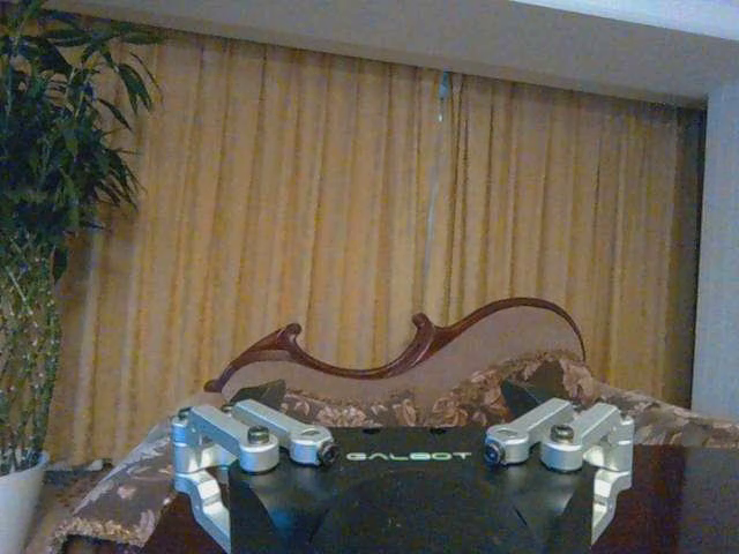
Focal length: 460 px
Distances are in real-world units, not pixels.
The estimated distance from pixel (715, 390) to pixel (81, 481) is 3.18 m.
Of pixel (81, 481) and pixel (25, 115), the shallower in depth is pixel (25, 115).
Pixel (198, 373) has a depth from the camera of 2.37 m.
